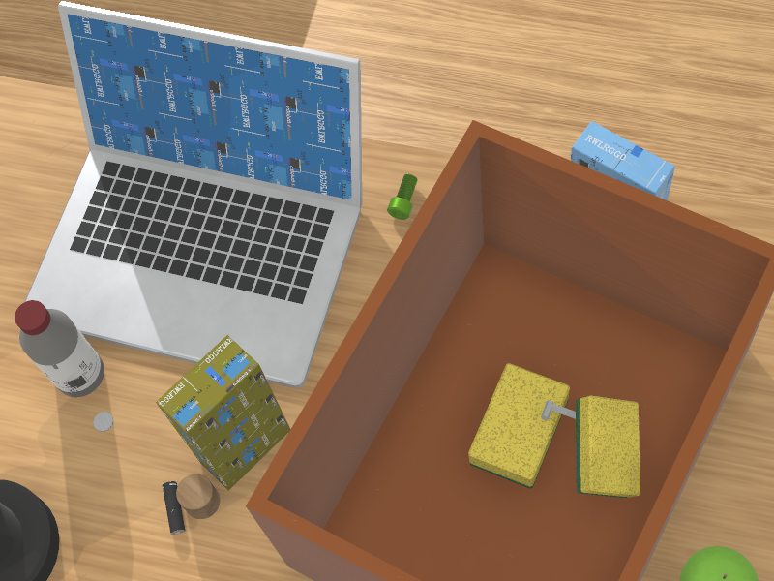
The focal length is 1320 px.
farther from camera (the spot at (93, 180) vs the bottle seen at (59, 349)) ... the spot at (93, 180)
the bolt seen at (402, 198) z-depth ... 4.5 ft
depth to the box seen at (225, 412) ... 3.8 ft
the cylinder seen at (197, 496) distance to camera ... 4.1 ft
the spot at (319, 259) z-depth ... 4.5 ft
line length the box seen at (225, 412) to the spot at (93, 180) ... 1.3 ft
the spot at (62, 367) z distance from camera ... 4.2 ft
